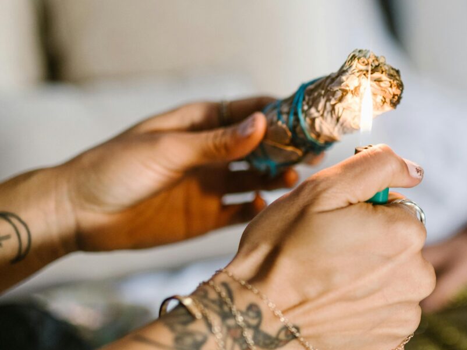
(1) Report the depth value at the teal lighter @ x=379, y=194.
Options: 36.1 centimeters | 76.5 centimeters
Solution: 36.1 centimeters
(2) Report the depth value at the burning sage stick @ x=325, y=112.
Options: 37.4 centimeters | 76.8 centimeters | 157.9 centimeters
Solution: 37.4 centimeters
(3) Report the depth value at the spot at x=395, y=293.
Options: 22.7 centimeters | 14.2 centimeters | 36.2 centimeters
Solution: 36.2 centimeters
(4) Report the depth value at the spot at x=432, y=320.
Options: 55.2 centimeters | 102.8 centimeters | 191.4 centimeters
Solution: 55.2 centimeters
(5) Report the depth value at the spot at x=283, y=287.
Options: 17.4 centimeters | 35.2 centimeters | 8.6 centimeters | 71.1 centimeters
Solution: 35.2 centimeters
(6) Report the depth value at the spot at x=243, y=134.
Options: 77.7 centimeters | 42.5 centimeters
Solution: 42.5 centimeters
